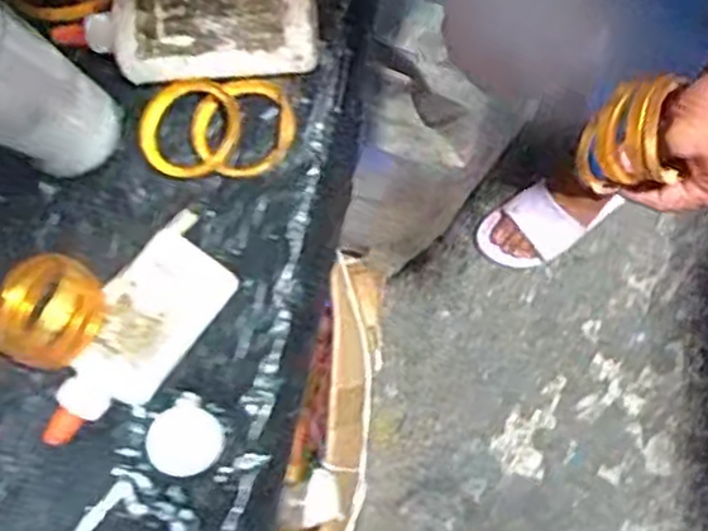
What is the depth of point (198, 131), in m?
0.544
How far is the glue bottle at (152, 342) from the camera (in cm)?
50.9
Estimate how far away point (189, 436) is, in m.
0.496
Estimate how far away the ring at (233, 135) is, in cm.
55.1
